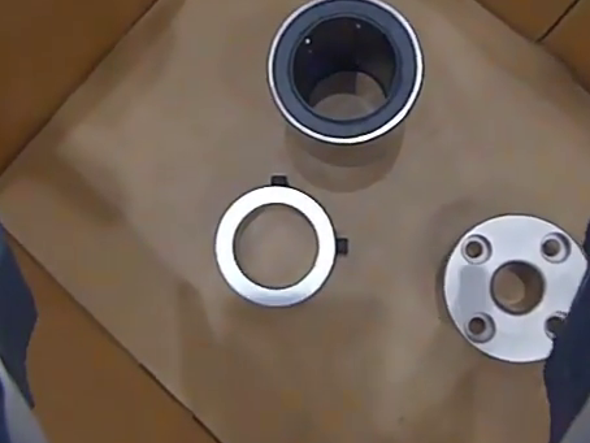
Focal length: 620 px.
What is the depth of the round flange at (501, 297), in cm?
23.7
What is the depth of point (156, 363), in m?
0.266
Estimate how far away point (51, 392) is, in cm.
20.3
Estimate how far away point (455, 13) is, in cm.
27.0
